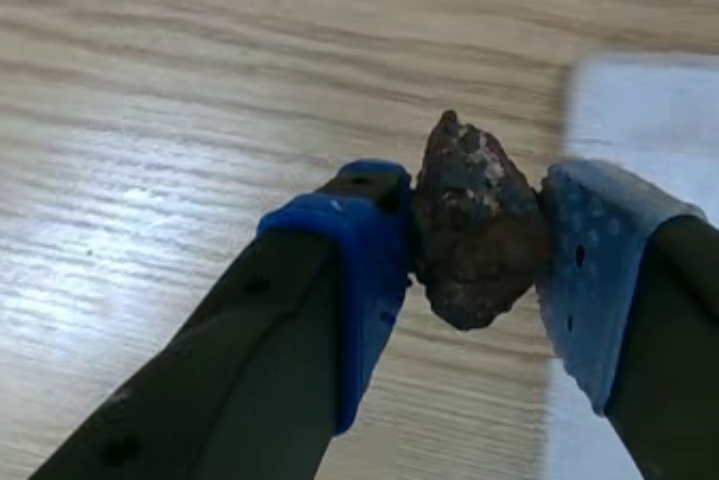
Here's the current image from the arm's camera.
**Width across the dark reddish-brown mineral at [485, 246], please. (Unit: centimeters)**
2.0 cm

